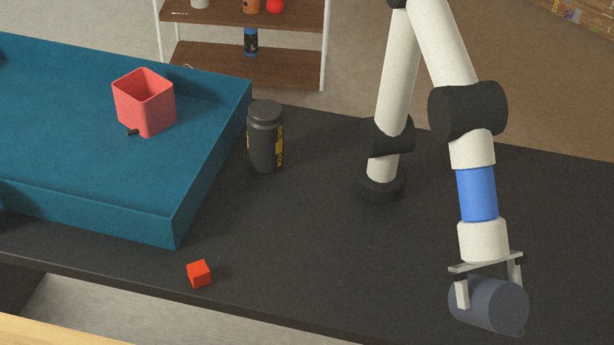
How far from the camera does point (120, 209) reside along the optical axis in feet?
3.490

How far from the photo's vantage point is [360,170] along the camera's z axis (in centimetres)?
120.9

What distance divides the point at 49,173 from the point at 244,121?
0.385 metres

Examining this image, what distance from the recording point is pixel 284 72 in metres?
2.909

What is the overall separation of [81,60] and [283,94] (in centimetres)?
146.2

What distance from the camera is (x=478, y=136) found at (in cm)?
81.5

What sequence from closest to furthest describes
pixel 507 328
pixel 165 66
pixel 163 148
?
pixel 507 328, pixel 163 148, pixel 165 66

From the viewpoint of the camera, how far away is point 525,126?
272.5 cm

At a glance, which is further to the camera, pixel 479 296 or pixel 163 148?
pixel 163 148

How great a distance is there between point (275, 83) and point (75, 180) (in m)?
1.715

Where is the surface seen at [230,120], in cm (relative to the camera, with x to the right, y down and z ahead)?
(-14.4, -9.9, 124.9)

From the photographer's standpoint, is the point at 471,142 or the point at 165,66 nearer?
the point at 471,142

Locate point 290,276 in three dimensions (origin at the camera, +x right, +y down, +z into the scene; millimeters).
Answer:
(-27, 169, 1071)

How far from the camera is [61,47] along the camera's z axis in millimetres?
1405

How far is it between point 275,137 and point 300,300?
1.001 feet

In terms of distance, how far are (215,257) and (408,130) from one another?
387 millimetres

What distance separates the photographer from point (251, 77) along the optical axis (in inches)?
112.98

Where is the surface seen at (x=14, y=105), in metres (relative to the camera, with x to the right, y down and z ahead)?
(-0.601, -0.138, 1.358)

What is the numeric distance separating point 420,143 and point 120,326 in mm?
1132

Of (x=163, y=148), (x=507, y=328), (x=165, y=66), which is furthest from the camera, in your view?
(x=165, y=66)

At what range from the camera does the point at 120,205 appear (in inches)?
45.96

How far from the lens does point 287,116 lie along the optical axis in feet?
4.496
